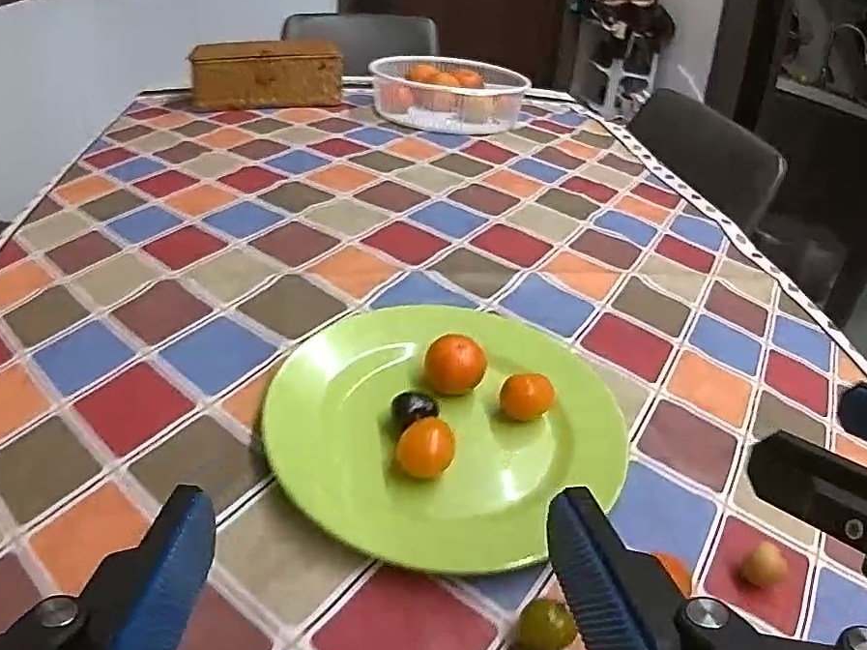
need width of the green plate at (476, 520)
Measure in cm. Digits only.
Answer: 21.6
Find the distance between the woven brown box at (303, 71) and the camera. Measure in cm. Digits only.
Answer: 90.0
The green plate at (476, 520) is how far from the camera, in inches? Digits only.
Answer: 12.0
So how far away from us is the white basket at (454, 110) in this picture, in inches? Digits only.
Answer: 32.7
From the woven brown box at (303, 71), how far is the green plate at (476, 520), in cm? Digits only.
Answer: 82.4
